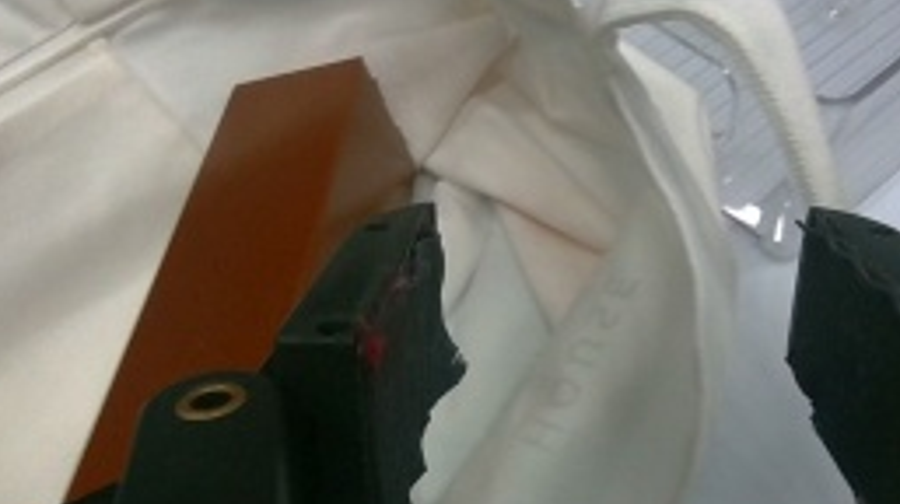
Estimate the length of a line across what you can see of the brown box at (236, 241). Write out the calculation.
Actual size ≈ 12.7 cm
Opposite edges: (98, 414), (368, 78)
Size in the image = √((368 - 98)² + (414 - 78)²) = 431 px
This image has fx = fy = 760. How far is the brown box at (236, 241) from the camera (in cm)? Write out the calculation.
Depth = focal length · actual size / size in the image = 760 · 12.7 / 431 = 22.4 cm
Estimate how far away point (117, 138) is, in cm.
26.9
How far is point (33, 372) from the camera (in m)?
0.26
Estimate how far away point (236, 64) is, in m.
0.29
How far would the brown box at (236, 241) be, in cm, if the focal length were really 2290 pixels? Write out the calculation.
Depth = focal length · actual size / size in the image = 2290 · 12.7 / 431 = 67.5 cm
